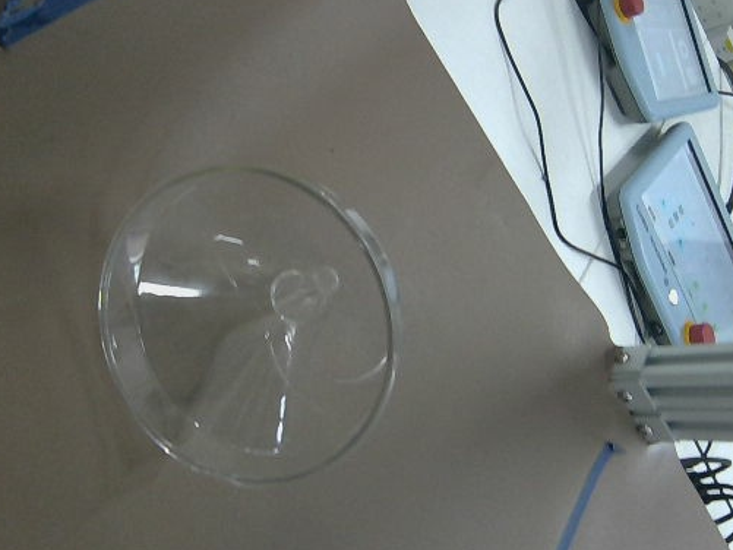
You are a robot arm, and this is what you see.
**Question:** Based on this photo, what's the distance between the spot at pixel x=346, y=94 and the spot at pixel x=15, y=246, in centimeters? No need to be exact. Reply in plain English.
**Answer:** Straight-line distance, the spot at pixel x=346, y=94 to the spot at pixel x=15, y=246: 19 centimetres.

**Question:** How far is the spot at pixel x=233, y=75 from the spot at pixel x=543, y=148, in centimeters? No need to be exact. Reply in plain English.
**Answer:** Measured point to point, the spot at pixel x=233, y=75 and the spot at pixel x=543, y=148 are 42 centimetres apart.

**Question:** Camera-to-spot at pixel x=346, y=94 range, in centimeters? No need to be exact. Reply in plain English.
**Answer:** Seen from the camera, the spot at pixel x=346, y=94 lies at a depth of 36 centimetres.

**Question:** In terms of distance to the camera, which is greater: the spot at pixel x=496, y=98 or the spot at pixel x=114, y=411? Reply in plain English.
**Answer:** When the spot at pixel x=496, y=98 and the spot at pixel x=114, y=411 are compared by camera distance, the farther is the spot at pixel x=496, y=98.

**Question:** How far off is the spot at pixel x=190, y=549 from whoever took this picture, in centimeters? No need to be exact. Reply in plain English.
**Answer:** The estimated depth of the spot at pixel x=190, y=549 from the camera is 27 centimetres.

**Question:** Work out how far the spot at pixel x=543, y=148 is from the camera's viewpoint. In centimeters, please. No need to be exact. Reply in plain English.
**Answer:** In this image, the depth of the spot at pixel x=543, y=148 is roughly 67 centimetres.

